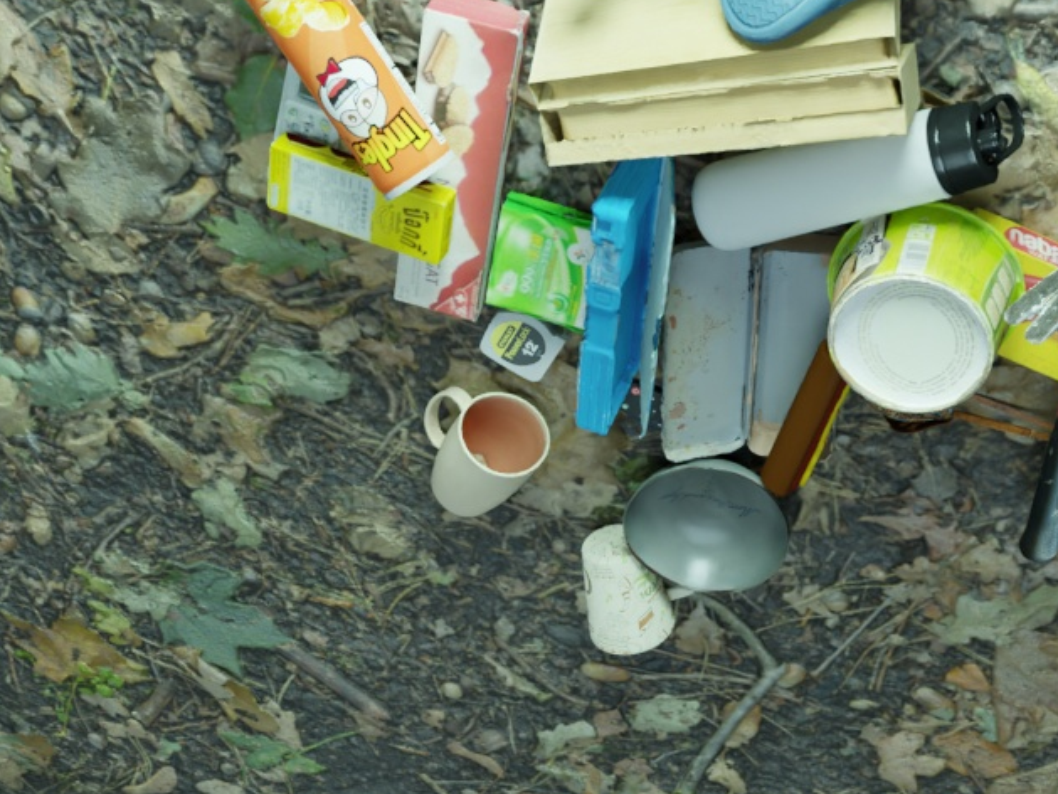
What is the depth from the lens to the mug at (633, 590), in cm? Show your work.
Edges: (600, 527), (642, 653)
Real size parallel to the image plane ≈ 12.2 cm
Size in pixels = sqrt((642 - 600)^2 + (653 - 527)^2) = 133 px
Focal length ≈ 1540 px
Depth = focal length * real size / size in pixels = 1540 * 12.2 / 133 = 141.3 cm
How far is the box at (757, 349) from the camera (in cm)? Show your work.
Edges: (764, 247), (762, 456)
Real size parallel to the image plane ≈ 16.9 cm
Size in pixels = sqrt((764 - 762)^2 + (456 - 247)^2) = 209 px
Depth = focal length * real size / size in pixels = 1540 * 16.9 / 209 = 124.5 cm
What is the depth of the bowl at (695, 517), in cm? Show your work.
Edges: (623, 525), (787, 525)
Real size parallel to the image plane ≈ 14.5 cm
Size in pixels = 787 - 623 = 164 px
Depth = focal length * real size / size in pixels = 1540 * 14.5 / 164 = 136.2 cm
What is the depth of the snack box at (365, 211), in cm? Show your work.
Edges: (269, 169), (451, 229)
Real size parallel to the image plane ≈ 15.0 cm
Size in pixels = sqrt((451 - 269)^2 + (229 - 169)^2) = 192 px
Depth = focal length * real size / size in pixels = 1540 * 15.0 / 192 = 120.3 cm
